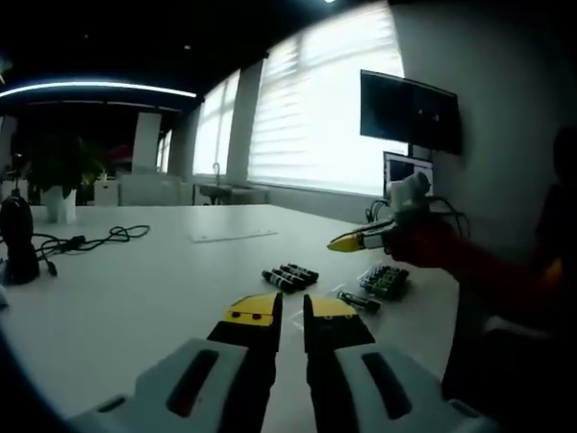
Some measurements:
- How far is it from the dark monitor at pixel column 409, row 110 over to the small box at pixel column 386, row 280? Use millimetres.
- 885mm
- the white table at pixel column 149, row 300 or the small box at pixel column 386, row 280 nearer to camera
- The white table
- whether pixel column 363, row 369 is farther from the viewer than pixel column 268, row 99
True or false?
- False
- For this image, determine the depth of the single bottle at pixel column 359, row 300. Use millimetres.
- 276mm
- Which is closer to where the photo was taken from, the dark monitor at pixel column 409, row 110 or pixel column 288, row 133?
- The dark monitor at pixel column 409, row 110
